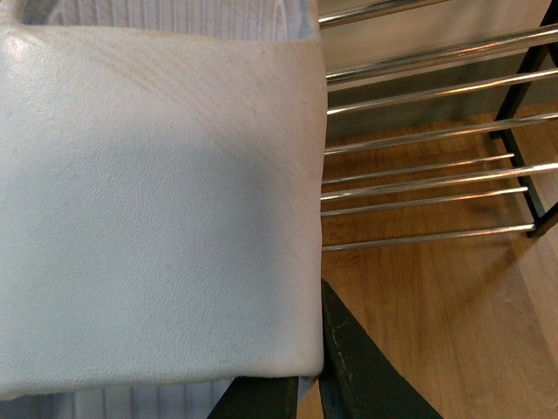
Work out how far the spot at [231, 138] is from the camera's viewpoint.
Around 6.7 cm
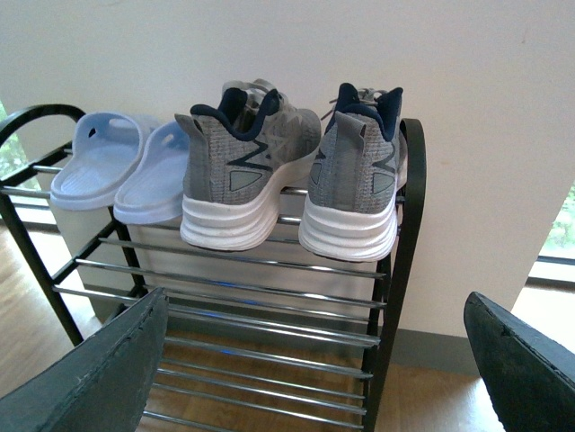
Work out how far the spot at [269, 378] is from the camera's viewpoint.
Around 79.1 cm
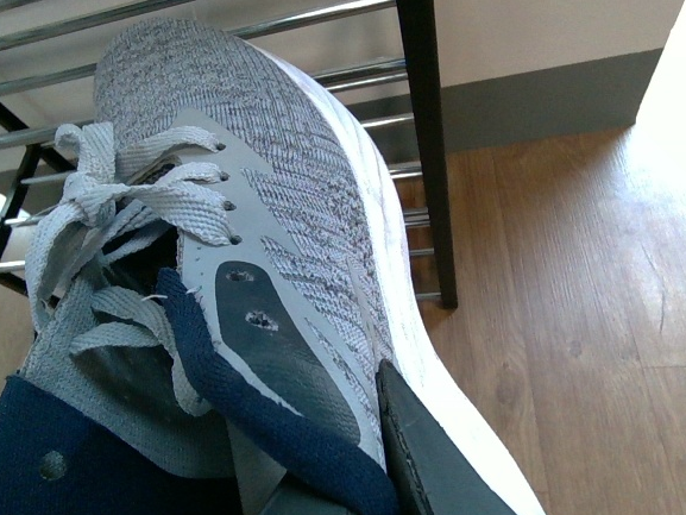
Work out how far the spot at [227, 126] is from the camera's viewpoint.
Around 13.2 cm
